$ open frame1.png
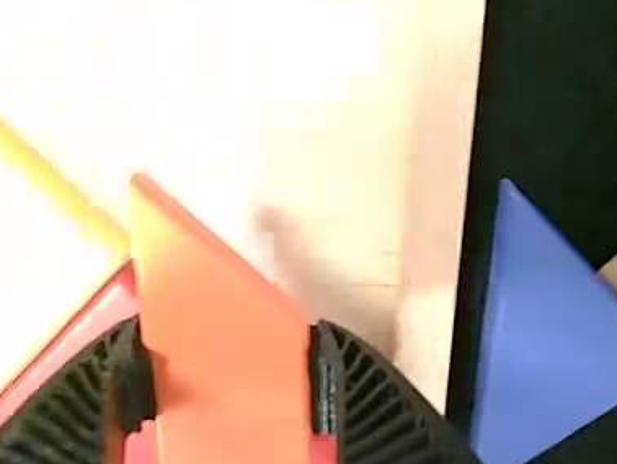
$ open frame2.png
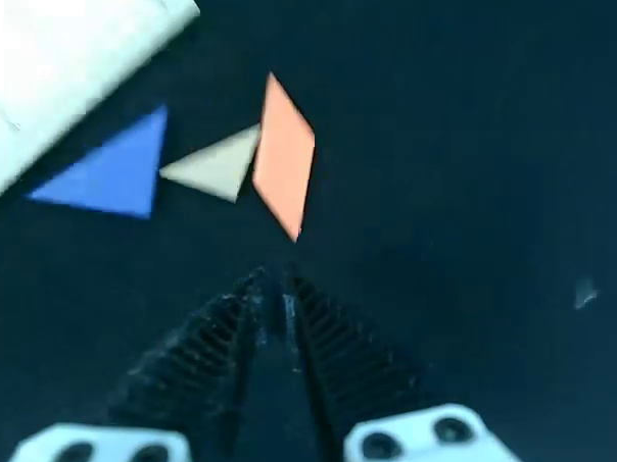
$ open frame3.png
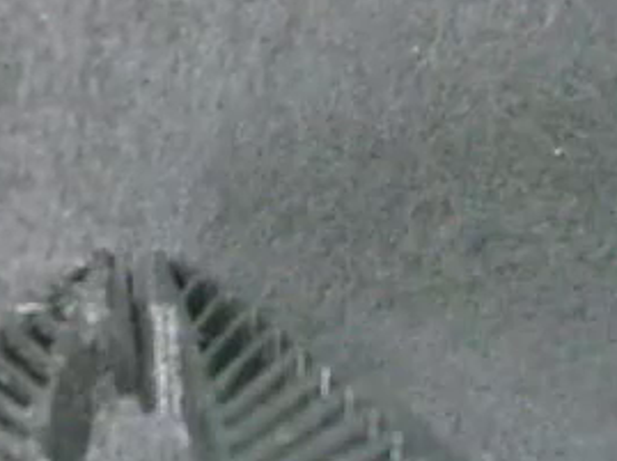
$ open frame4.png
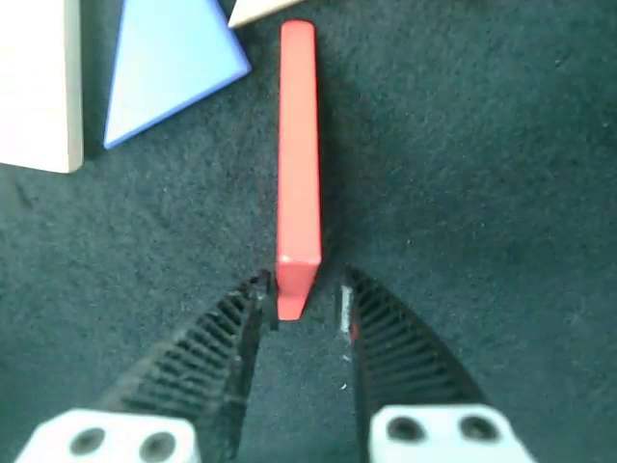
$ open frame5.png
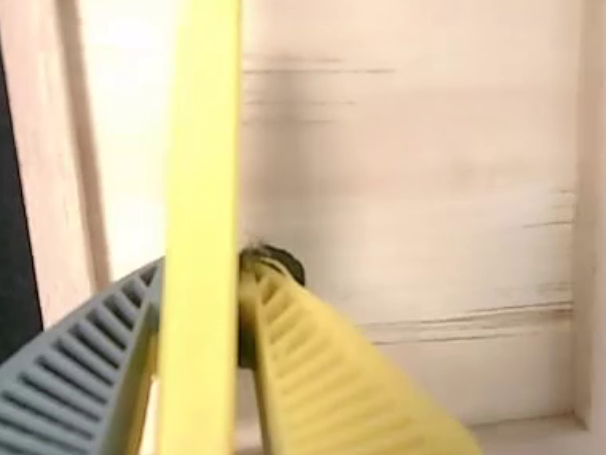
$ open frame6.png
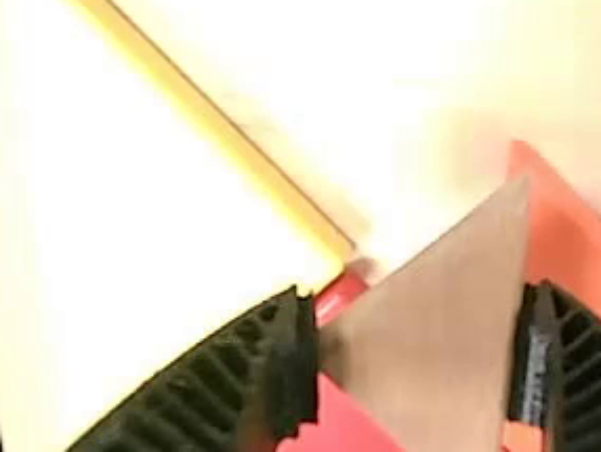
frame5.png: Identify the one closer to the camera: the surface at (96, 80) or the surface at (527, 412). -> surface at (96, 80)
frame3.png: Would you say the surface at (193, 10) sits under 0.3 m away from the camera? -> yep
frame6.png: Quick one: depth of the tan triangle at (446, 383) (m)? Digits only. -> 0.116
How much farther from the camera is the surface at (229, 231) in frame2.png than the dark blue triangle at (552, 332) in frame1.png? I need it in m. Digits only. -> 0.078
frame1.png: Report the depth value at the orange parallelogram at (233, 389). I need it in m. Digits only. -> 0.120
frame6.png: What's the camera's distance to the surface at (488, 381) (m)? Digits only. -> 0.115
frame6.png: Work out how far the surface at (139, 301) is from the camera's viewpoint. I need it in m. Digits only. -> 0.152
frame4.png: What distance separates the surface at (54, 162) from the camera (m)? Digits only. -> 0.124
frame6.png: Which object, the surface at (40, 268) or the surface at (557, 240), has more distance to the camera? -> surface at (40, 268)
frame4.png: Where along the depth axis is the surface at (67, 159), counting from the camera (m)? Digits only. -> 0.124
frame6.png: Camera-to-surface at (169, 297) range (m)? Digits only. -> 0.151
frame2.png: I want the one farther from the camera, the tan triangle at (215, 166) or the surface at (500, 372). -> surface at (500, 372)
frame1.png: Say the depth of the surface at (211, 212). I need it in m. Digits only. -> 0.137
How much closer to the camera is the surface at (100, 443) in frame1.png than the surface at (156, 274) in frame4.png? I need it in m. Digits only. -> 0.052
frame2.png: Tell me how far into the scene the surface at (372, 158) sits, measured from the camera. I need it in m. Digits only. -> 0.229
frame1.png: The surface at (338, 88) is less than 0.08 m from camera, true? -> nope
